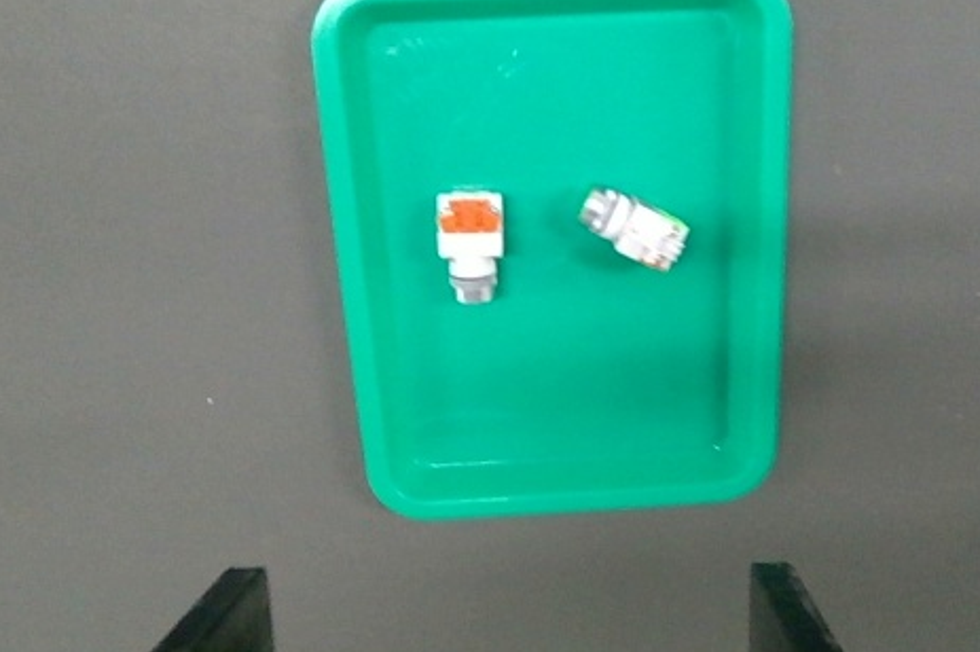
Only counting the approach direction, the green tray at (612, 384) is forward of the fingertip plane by 37.8 cm.
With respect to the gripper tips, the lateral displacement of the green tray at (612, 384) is 4.1 cm right.
